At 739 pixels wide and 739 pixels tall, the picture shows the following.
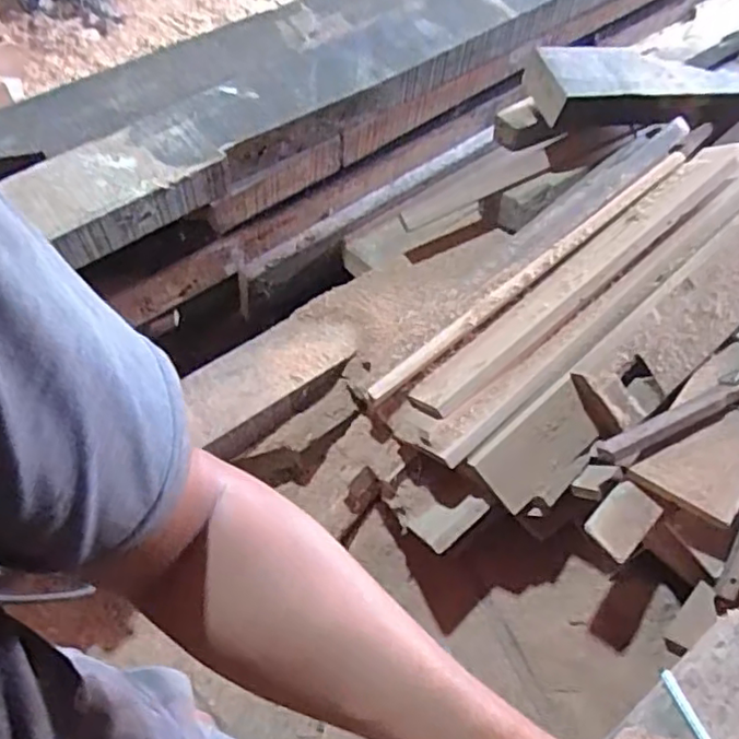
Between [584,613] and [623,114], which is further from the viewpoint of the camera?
[623,114]

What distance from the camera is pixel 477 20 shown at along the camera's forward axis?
1.191 m

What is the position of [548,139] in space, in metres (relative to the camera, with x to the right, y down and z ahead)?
(0.344, -0.441, 1.311)

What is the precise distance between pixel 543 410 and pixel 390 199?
1.979 feet

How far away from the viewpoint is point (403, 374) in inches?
42.31

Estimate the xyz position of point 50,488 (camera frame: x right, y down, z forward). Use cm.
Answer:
(-11.8, 4.4, 25.5)

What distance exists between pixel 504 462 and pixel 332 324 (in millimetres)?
438

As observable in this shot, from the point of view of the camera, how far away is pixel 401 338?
1171mm

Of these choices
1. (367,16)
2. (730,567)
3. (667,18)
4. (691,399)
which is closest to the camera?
(730,567)

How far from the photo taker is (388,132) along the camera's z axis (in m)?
1.237

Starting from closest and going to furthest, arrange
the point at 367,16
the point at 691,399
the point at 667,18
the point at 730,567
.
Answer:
1. the point at 730,567
2. the point at 691,399
3. the point at 367,16
4. the point at 667,18

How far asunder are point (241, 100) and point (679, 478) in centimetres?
85.8

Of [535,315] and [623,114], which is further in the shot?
[623,114]

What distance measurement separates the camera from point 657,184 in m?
1.123

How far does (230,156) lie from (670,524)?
847mm

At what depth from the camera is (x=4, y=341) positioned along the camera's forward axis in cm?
22.1

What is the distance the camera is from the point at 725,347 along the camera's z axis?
1.001 m

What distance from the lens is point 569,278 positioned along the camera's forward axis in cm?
106.6

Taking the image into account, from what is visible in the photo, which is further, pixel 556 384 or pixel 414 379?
pixel 414 379

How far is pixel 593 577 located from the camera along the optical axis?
1119 millimetres

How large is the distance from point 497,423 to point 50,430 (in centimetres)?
81.4

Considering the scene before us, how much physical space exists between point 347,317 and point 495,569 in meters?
0.531

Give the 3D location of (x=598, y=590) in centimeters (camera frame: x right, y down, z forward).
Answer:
(38.1, 36.8, 109.8)
